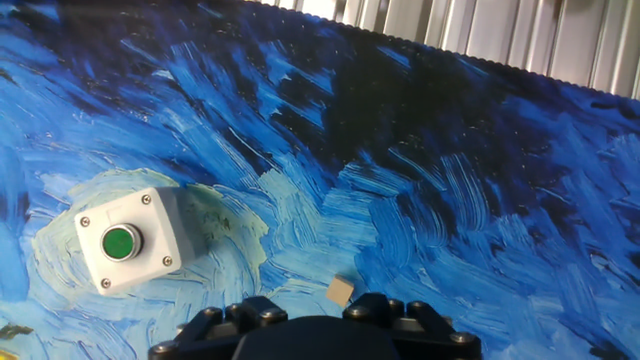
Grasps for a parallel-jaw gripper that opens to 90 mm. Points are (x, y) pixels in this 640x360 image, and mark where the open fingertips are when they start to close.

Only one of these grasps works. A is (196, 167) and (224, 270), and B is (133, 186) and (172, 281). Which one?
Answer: B

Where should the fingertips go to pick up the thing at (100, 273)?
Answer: [[123, 187], [150, 291]]

